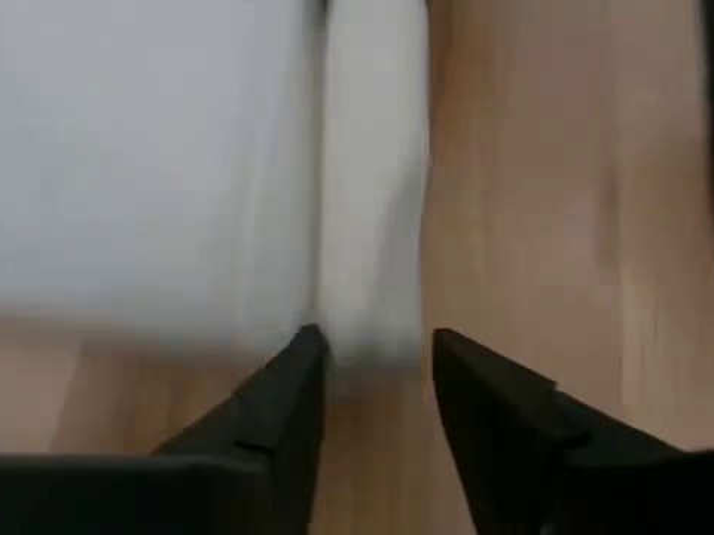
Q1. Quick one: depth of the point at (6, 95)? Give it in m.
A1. About 0.097 metres.

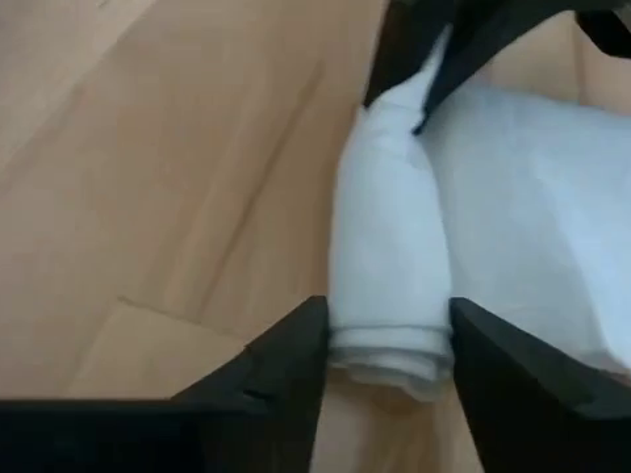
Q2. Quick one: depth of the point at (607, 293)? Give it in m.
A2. About 0.125 metres.

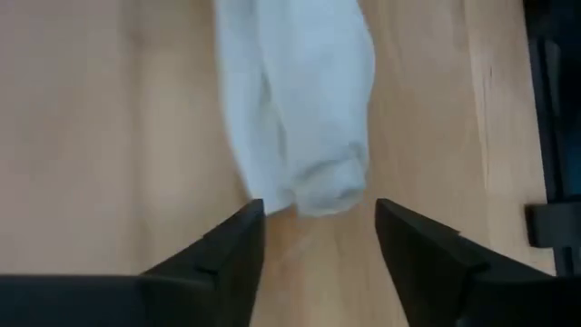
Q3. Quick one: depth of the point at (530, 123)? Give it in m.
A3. About 0.173 metres.

